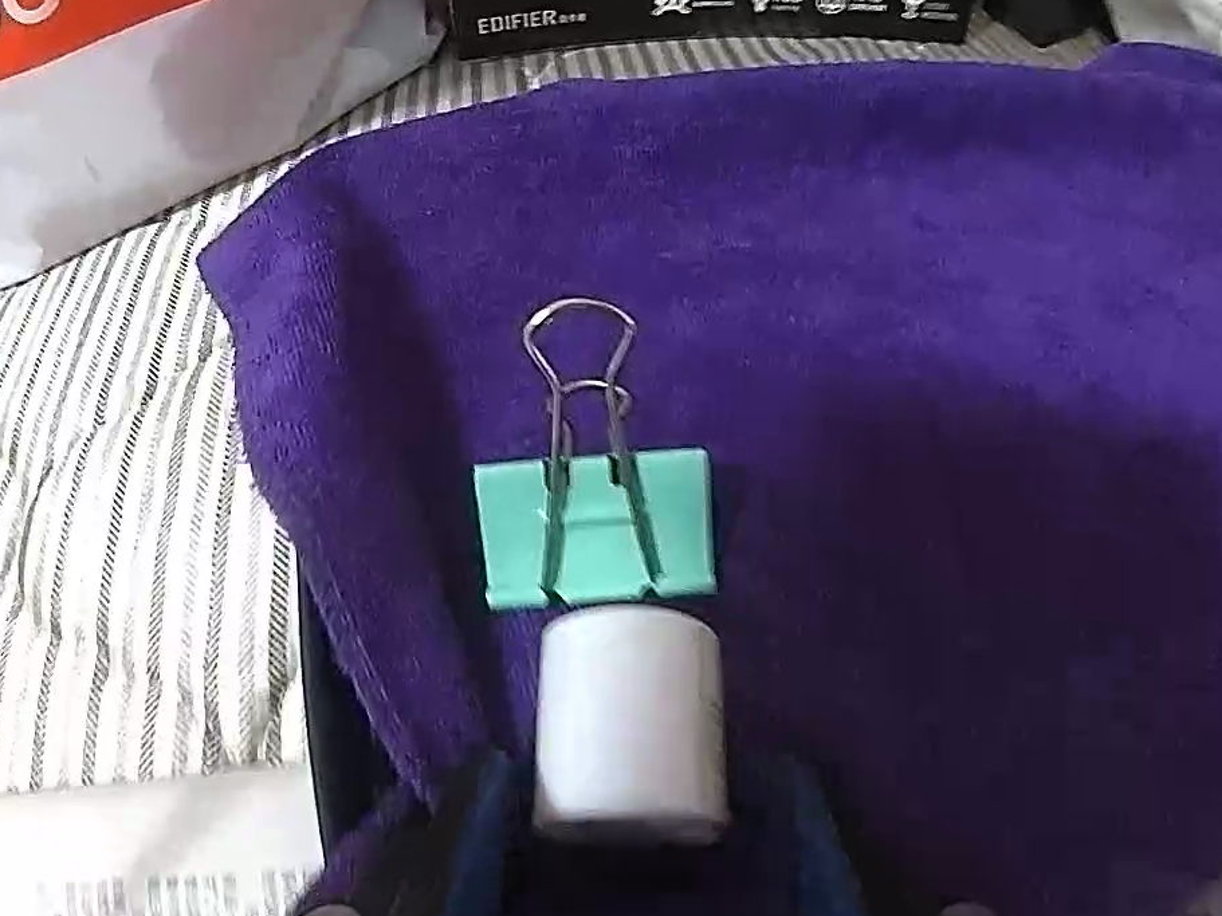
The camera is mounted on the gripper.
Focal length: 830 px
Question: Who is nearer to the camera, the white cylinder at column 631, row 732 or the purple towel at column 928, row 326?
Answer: The white cylinder

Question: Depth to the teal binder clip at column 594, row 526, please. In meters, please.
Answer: 0.145 meters

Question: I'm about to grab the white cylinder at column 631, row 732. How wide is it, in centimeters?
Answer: 2.8 centimeters

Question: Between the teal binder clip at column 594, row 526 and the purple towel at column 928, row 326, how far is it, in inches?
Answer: 4.0 inches

